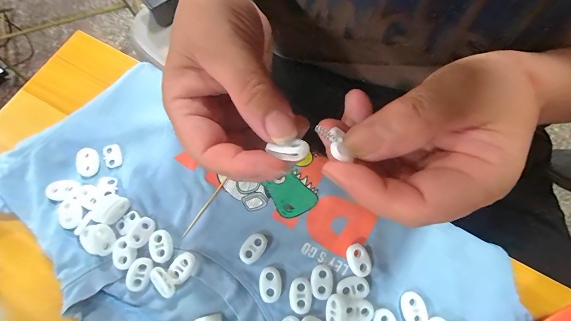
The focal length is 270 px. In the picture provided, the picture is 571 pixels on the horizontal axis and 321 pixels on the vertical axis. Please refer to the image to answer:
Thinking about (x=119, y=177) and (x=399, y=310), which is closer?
(x=399, y=310)

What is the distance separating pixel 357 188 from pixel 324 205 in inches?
3.80

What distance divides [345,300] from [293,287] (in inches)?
1.37

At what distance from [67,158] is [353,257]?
9.12 inches

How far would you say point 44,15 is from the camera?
915 millimetres

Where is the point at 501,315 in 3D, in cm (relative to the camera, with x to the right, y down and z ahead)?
(14.3, 10.3, 17.9)

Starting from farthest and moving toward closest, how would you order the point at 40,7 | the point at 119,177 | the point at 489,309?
the point at 40,7 > the point at 119,177 > the point at 489,309

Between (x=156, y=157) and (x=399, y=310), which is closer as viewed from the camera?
(x=399, y=310)

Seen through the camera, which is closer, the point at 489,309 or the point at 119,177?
the point at 489,309

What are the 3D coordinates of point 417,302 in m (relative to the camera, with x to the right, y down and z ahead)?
(0.089, 0.095, 0.182)

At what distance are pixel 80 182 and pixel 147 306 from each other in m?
0.109

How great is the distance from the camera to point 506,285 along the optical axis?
18.4 centimetres

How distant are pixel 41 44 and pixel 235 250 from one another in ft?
3.535

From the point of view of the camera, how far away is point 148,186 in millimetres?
209

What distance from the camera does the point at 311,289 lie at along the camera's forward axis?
18.5cm

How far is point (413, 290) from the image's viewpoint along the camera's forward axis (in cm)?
18.8

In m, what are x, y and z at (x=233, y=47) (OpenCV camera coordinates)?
(-0.025, -0.054, 0.130)

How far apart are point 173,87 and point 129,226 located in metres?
0.119

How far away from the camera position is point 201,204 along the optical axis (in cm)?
20.7

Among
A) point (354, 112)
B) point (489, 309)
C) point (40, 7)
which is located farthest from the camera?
point (40, 7)

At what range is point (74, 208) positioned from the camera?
0.202 m

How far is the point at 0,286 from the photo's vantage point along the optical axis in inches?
7.50

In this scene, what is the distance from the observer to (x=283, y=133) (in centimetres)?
13.0
